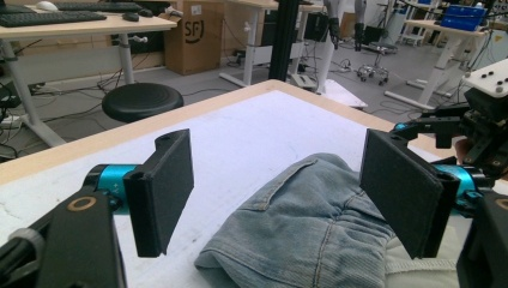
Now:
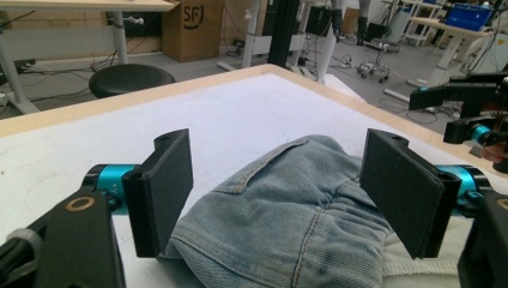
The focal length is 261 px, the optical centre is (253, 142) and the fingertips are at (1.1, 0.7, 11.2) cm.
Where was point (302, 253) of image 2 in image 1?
[320, 258]
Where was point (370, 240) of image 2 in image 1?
[374, 246]
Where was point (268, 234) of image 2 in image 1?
[292, 244]
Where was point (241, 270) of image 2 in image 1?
[271, 274]
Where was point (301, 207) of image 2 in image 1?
[316, 220]
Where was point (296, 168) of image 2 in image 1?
[309, 186]
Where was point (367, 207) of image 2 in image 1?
[370, 217]
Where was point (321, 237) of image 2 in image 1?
[335, 244]
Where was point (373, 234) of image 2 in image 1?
[376, 241]
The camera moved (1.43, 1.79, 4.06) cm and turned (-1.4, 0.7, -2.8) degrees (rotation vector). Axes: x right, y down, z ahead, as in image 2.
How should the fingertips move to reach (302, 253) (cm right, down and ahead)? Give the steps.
Match in image 1: (320, 258)
Lens distortion: small
With the camera's turn undone = (320, 258) rotated by (1.4, -0.7, 2.8) degrees = (310, 253)
Disparity in x = 310 - 302 = 8 px, too small to triangulate
Depth: about 15.1 cm
Right of the camera = (x - centre x) * depth / focal length = (302 - 253) * 15.1 / 261 = 2.8 cm
Down from the camera = (y - centre y) * depth / focal length = (253 - 142) * 15.1 / 261 = 6.4 cm
Offset = (right, down, depth) - fingertips = (2.8, 6.4, 15.1) - (1.1, 0.7, 11.2) = (1.7, 5.7, 3.9) cm
Is that point where the fingertips would close? no
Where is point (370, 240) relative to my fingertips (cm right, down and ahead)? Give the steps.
Match in image 1: (374, 246)
Lens distortion: small
With the camera's turn undone = (374, 246) rotated by (1.4, -0.7, 2.8) degrees = (364, 244)
Disparity in x = 364 - 370 = -6 px, too small to triangulate
Depth: about 15.3 cm
Right of the camera: about 7.0 cm
Down from the camera: about 5.8 cm
Offset = (right, down, depth) - fingertips = (7.0, 5.8, 15.3) - (1.1, 0.7, 11.2) = (5.9, 5.1, 4.1) cm
Is that point where the fingertips would close? no
